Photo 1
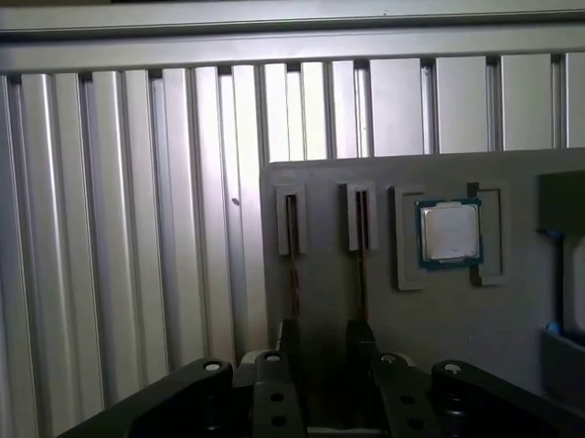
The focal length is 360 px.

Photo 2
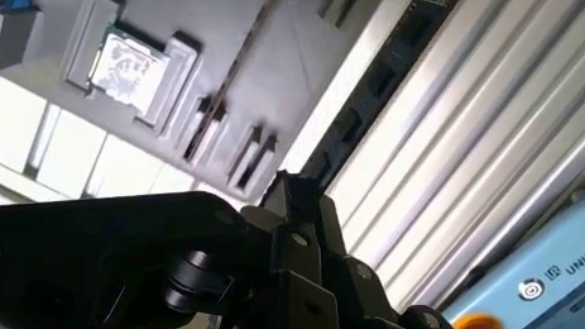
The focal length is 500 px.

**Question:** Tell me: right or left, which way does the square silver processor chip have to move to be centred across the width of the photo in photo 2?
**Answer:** right

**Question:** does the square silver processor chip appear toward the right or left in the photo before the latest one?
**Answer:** right

